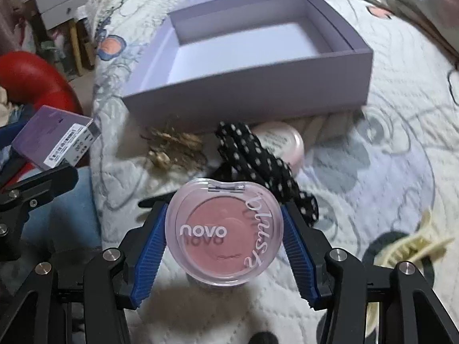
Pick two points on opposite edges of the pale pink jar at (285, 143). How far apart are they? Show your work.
True span ≈ 4.5 cm
Edge pixels: (263, 123), (303, 159)
Span in pixels = sqrt((303 - 263)^2 + (159 - 123)^2) = 54 px
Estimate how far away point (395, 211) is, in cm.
15.2
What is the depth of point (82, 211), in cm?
22.4
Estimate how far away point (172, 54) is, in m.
0.34
